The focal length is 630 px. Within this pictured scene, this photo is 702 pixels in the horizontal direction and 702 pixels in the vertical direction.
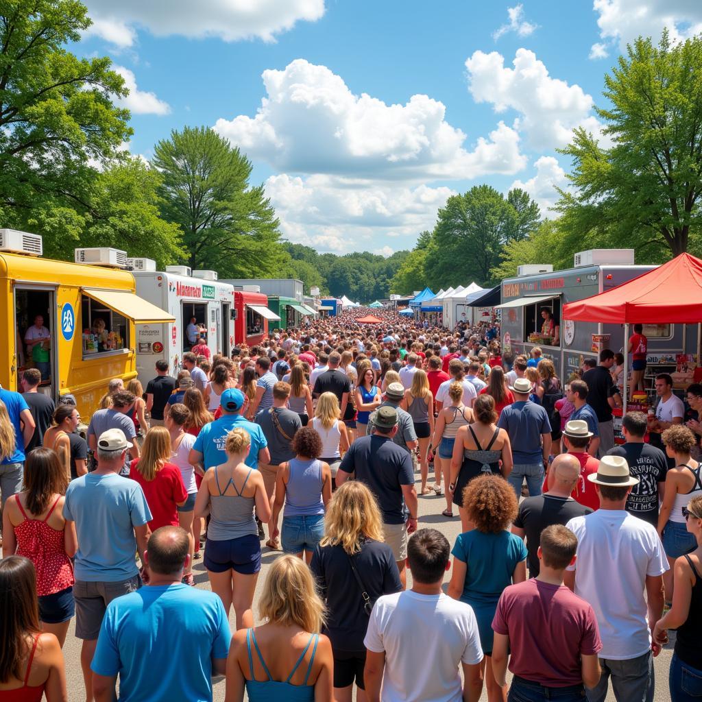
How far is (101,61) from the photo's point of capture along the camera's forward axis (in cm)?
2098

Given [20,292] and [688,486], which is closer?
[688,486]

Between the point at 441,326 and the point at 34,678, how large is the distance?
139ft

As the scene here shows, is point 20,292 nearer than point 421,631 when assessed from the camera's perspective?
No

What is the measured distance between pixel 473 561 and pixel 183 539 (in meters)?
1.66

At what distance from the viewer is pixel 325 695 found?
8.55 feet

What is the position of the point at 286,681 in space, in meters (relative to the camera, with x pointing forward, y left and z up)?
(2.57, 0.26, -1.34)

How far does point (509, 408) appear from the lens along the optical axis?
21.8 feet

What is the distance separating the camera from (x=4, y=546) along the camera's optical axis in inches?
158

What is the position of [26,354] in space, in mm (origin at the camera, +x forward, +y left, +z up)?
(10008, 5118, -59)

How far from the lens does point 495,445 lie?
575 cm

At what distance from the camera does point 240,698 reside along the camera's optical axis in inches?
105

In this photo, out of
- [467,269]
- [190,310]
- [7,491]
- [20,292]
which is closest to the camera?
[7,491]

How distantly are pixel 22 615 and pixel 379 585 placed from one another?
1730 mm

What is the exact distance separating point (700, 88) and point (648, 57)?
2.71 m

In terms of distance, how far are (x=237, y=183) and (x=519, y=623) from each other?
4084 centimetres

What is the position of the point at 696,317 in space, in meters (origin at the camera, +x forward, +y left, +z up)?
(8.05, -4.38, 0.42)

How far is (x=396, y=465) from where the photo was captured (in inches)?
194

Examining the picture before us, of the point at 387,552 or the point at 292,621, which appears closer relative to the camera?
the point at 292,621

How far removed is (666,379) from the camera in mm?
7637

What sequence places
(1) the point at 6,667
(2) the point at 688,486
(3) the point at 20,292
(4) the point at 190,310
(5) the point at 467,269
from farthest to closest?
(5) the point at 467,269
(4) the point at 190,310
(3) the point at 20,292
(2) the point at 688,486
(1) the point at 6,667

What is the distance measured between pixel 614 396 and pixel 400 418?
4436 mm

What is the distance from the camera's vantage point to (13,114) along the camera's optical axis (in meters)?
19.3
